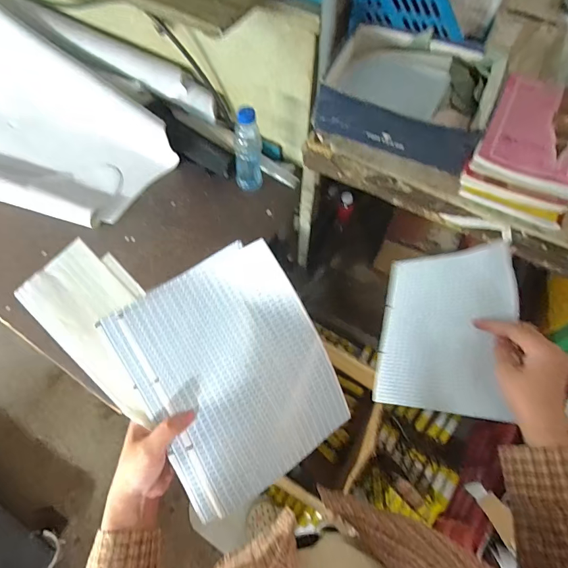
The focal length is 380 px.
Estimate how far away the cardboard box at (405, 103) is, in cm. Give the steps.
Edge pixels: (329, 70), (488, 118)
True span ≈ 32.8 cm
Span in the image = sqrt((488 - 329)^2 + (118 - 70)^2) = 166 px
Depth = focal length * true span / span in the image = 380 * 32.8 / 166 = 75.1 cm
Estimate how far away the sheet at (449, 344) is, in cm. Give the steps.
Edge pixels: (497, 240), (495, 421)
True span ≈ 22.4 cm
Span in the image = sqrt((497 - 495)^2 + (421 - 240)^2) = 181 px
Depth = focal length * true span / span in the image = 380 * 22.4 / 181 = 47.0 cm
